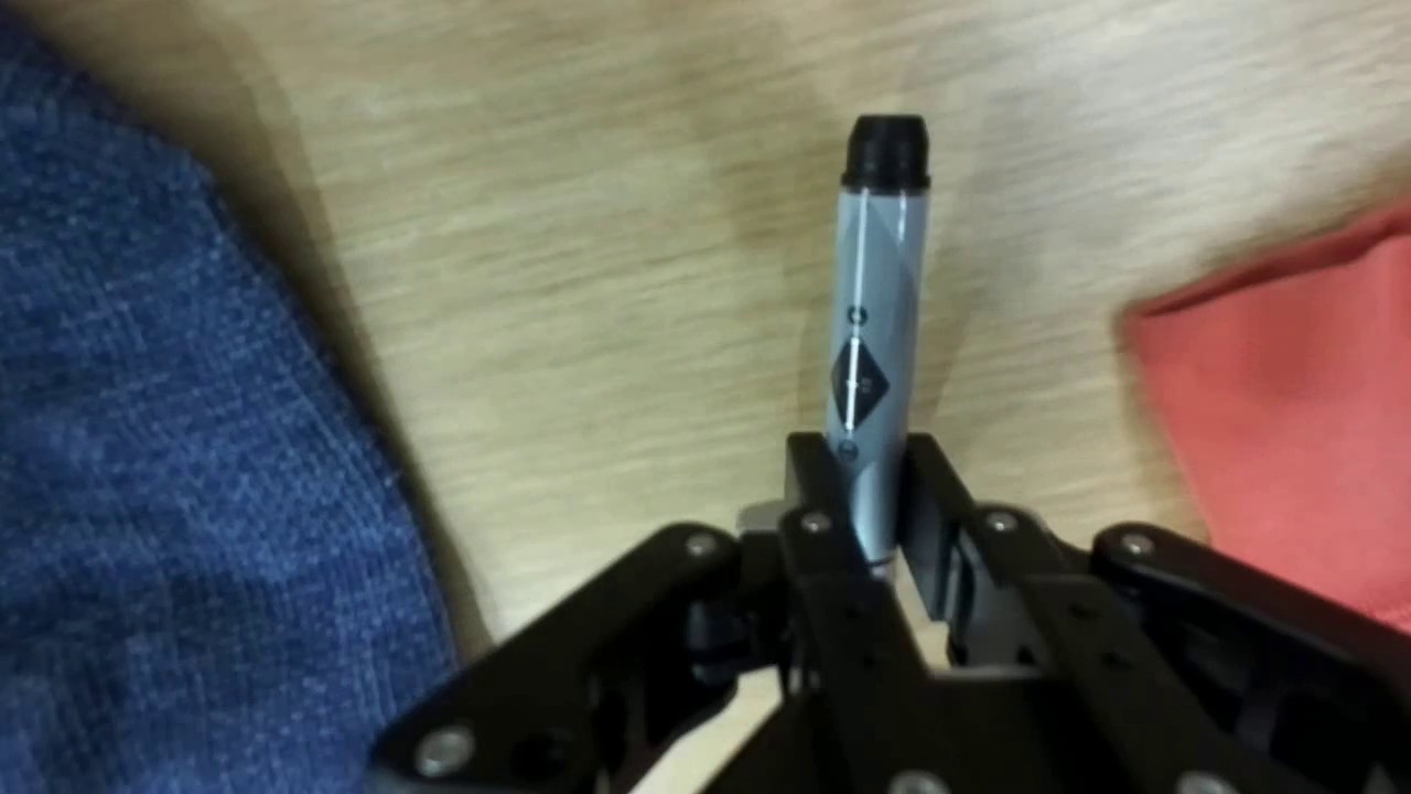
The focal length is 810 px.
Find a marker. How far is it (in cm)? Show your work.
Pixel: (884, 178)
Edges: (831, 336), (915, 342)
Span in pixels = sqrt((915 - 831)**2 + (342 - 336)**2) = 84 px
Physical span ~ 1.5 cm
Depth = focal length * physical span / span in pixels = 810 * 1.5 / 84 = 14.5 cm
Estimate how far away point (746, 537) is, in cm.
13.3
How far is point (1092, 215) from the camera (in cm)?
16.7
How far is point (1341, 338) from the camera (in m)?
0.153
